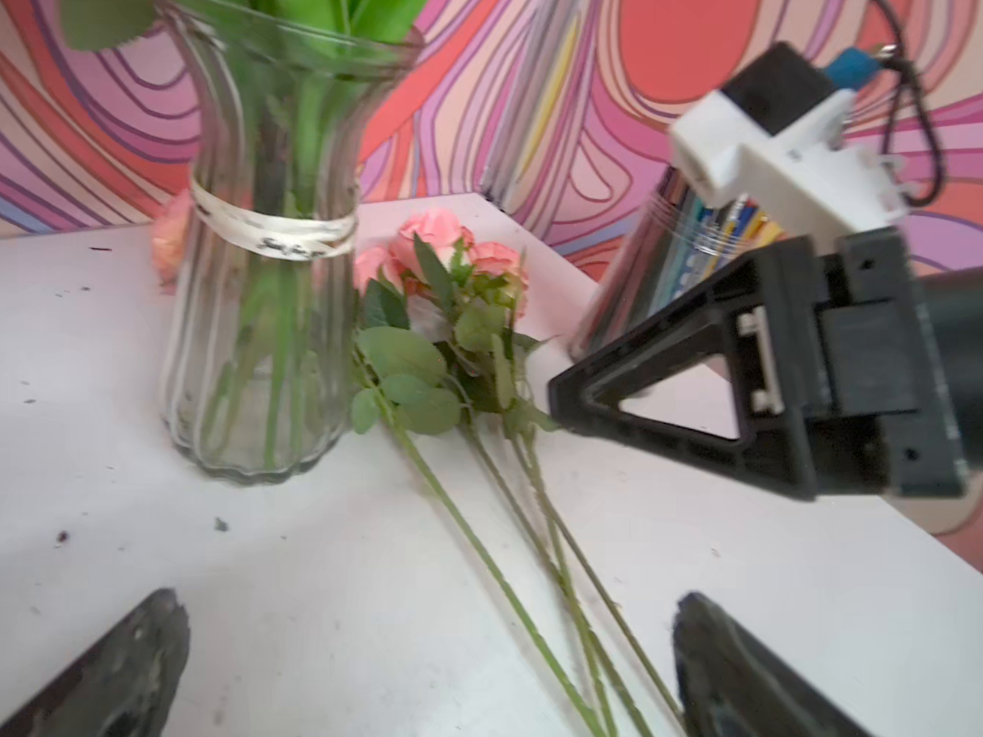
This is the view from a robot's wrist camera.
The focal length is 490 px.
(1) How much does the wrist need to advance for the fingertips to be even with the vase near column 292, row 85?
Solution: Along where the gripper points, the separation between its tips and the vase near column 292, row 85 is 111 mm.
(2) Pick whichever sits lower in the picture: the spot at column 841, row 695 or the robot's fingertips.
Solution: The spot at column 841, row 695 is lower in the picture.
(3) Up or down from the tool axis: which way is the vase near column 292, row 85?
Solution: For pointing at the vase near column 292, row 85, the required vertical shift in the tool frame is up.
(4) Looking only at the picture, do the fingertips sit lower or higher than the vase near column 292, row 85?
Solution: In the picture, the fingertips appear lower than the vase near column 292, row 85.
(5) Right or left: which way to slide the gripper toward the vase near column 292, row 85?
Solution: In the photo, the vase near column 292, row 85 is found to the left of the gripper.
